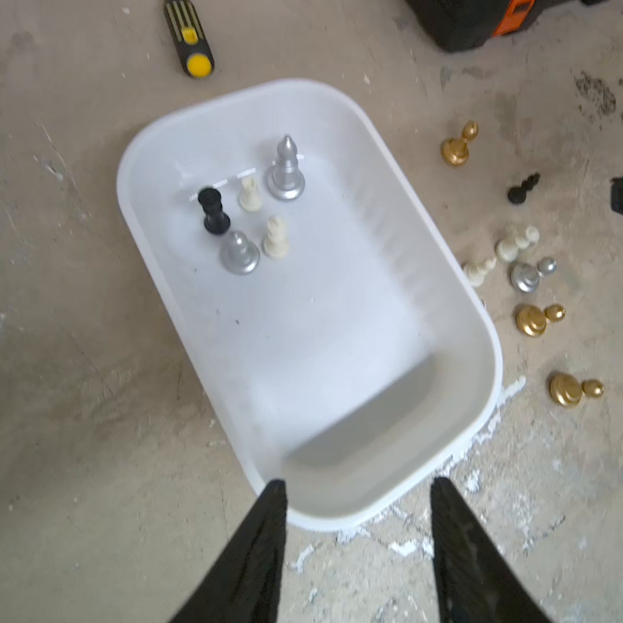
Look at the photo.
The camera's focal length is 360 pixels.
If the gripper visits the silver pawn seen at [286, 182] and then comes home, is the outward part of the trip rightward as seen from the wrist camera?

No.

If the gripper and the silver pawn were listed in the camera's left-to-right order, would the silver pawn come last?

No.

